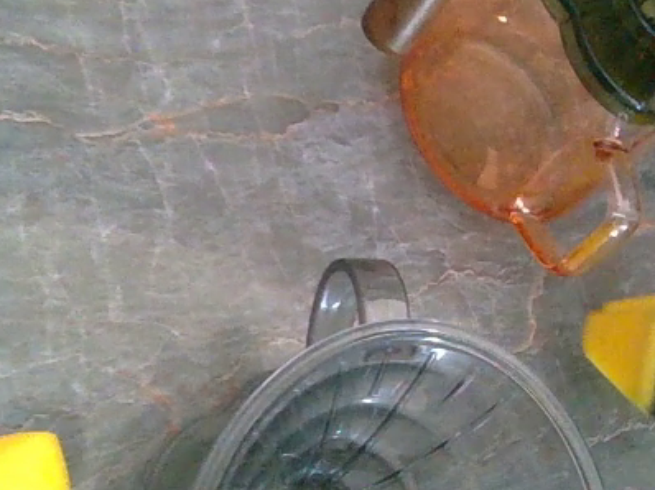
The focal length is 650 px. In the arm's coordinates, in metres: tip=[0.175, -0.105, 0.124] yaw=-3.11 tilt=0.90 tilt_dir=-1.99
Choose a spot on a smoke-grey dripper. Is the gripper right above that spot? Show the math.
Smoke-grey dripper: at (405, 454)
Going straight down, the gripper lands at: (187, 458)
Error right in the picture ≈ 0.054 m
Error up in the picture ≈ 0.001 m
Picture right, in the arm's axes = (cos(yaw), sin(yaw)) = (cos(-3.11), sin(-3.11)) = (-1.000, -0.032)
Picture up, in the arm's axes = (-sin(yaw), cos(yaw)) = (0.032, -1.000)
Move = error right × picture right + error up × picture up = 0.054 × (-1.000, -0.032) + 0.001 × (0.032, -1.000) = (-0.054, -0.003) m
Goal = tip + move = (0.175, -0.105) + (-0.054, -0.003) = (0.121, -0.108) m
Distance to move = √((-0.054)² + (-0.003)²) = 0.054 m
Lined up (within 0.02 m)? 0.054 ≥ 0.02, so no
